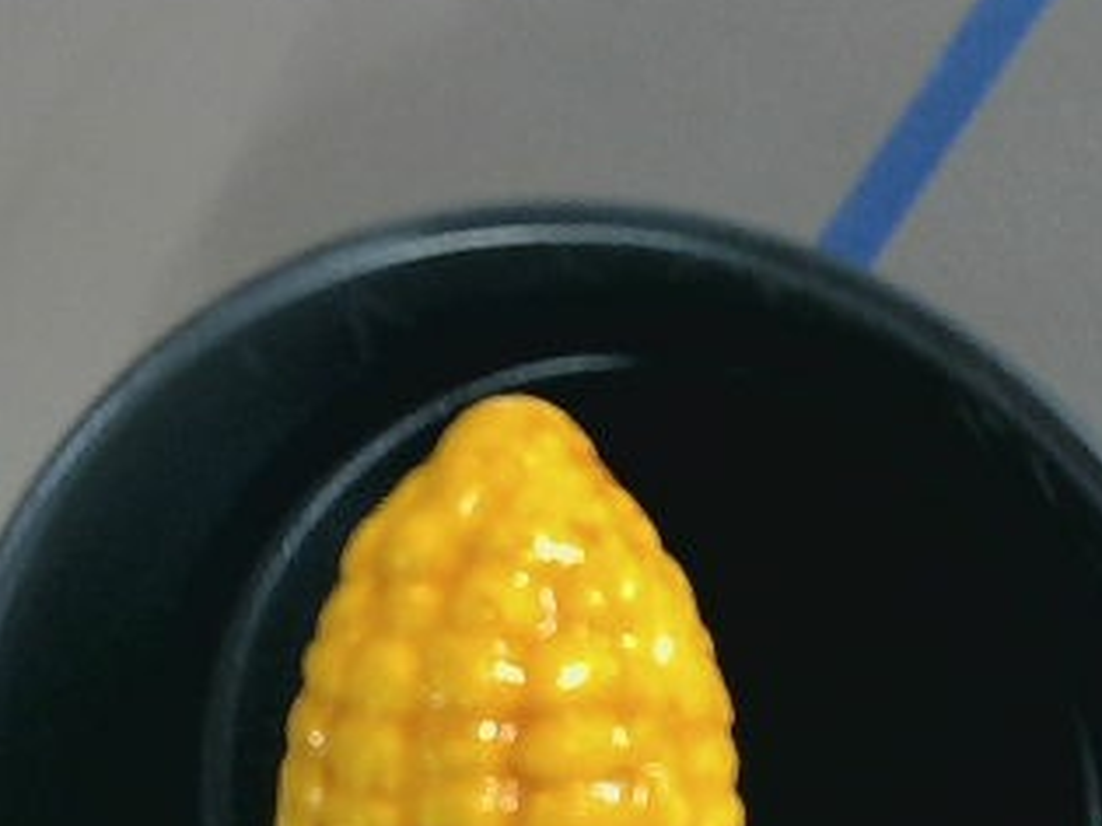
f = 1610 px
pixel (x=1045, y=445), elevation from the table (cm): 8.6
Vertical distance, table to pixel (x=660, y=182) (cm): 0.0
